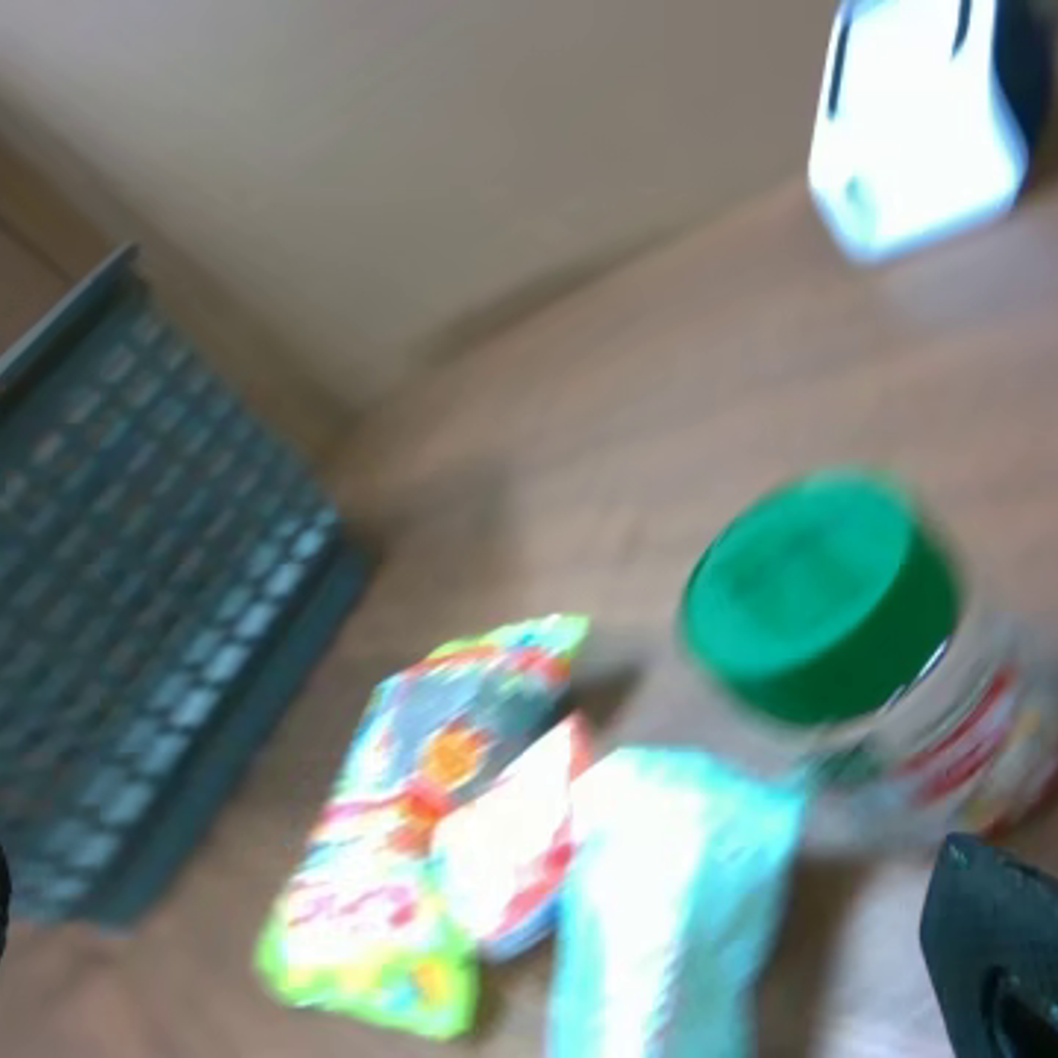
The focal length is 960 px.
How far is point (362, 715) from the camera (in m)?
0.559
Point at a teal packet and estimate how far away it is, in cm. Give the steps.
Location: (674, 894)
Opposite edges: (562, 896), (778, 923)
Size in pixels = √((778 - 562)² + (923 - 896)²) = 218 px
True size ≈ 6.1 cm
Distance = focal length × true size / size in pixels = 960 × 6.1 / 218 = 26.9 cm
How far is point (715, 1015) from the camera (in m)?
0.243
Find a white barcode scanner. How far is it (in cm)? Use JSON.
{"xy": [936, 83], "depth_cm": 41.7}
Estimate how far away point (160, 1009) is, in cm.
49.6
